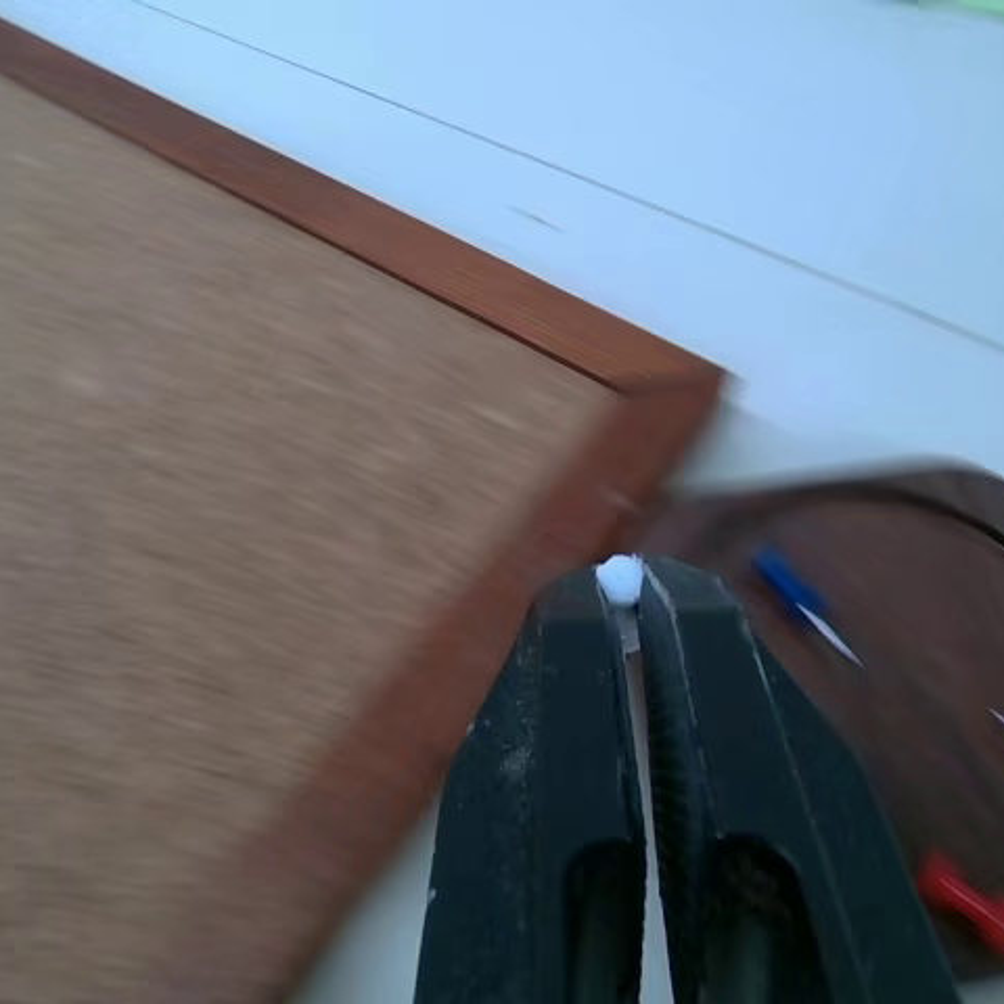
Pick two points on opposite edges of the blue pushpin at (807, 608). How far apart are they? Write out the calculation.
True span ≈ 2.6 cm
Edge pixels: (755, 556), (861, 662)
Span in pixels = sqrt((861 - 755)^2 + (662 - 556)^2) = 150 px
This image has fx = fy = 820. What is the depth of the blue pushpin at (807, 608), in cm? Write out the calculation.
Distance = focal length * true span / span in pixels = 820 * 2.6 / 150 = 14.2 cm
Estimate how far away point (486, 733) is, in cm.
7.1
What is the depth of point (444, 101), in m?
0.26
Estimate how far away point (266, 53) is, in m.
0.27
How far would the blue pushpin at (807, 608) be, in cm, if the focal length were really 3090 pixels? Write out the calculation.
Distance = focal length * true span / span in pixels = 3090 * 2.6 / 150 = 53.6 cm
